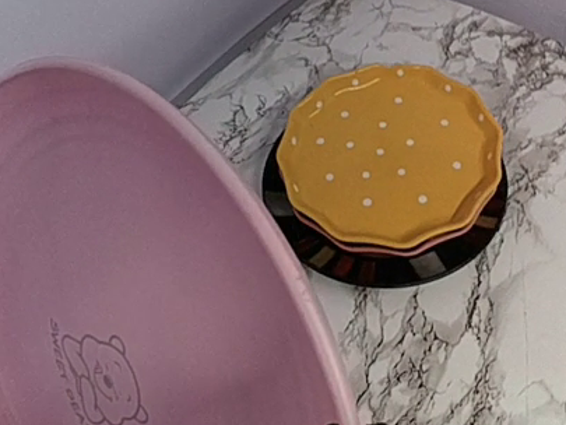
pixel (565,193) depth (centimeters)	39.8
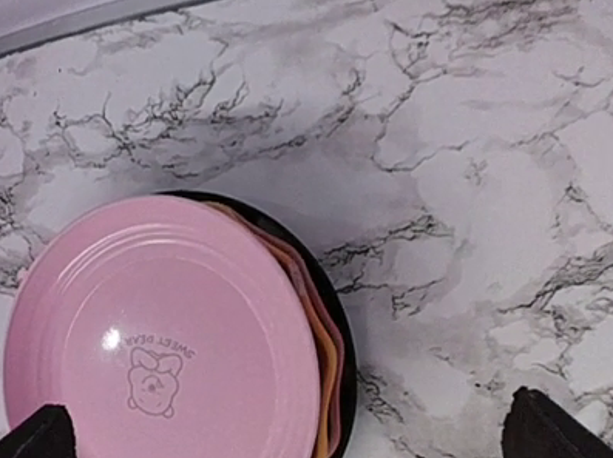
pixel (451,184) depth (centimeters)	30.2
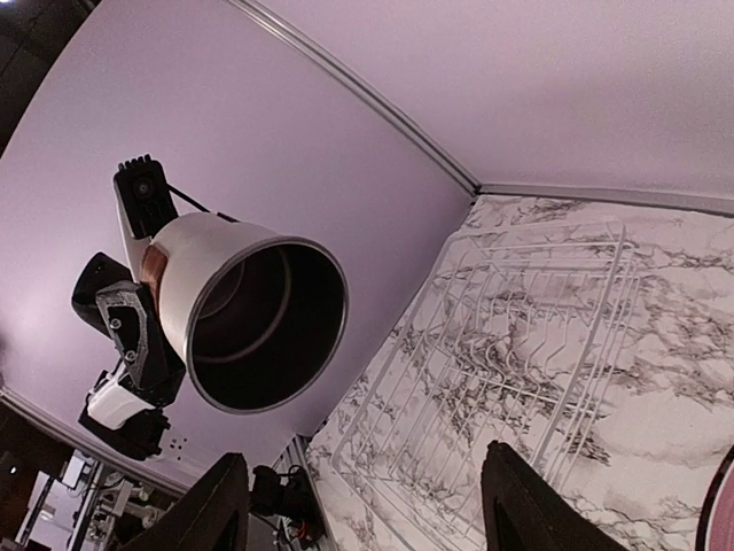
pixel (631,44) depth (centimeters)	28.5
